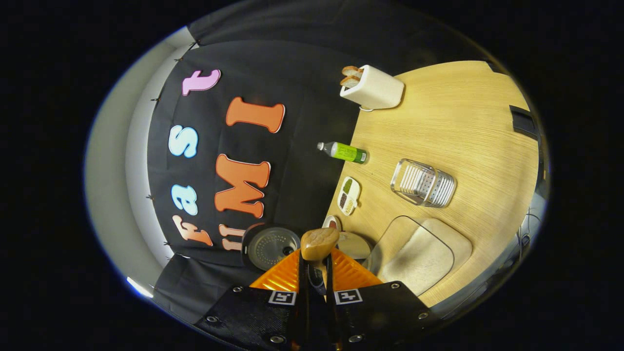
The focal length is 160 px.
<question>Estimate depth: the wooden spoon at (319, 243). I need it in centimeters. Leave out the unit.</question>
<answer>11.0</answer>
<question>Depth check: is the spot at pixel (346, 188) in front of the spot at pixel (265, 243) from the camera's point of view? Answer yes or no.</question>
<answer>no</answer>
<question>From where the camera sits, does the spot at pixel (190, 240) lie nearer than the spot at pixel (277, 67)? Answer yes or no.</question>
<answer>no</answer>
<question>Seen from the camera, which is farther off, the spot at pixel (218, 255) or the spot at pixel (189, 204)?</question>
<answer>spot at pixel (218, 255)</answer>
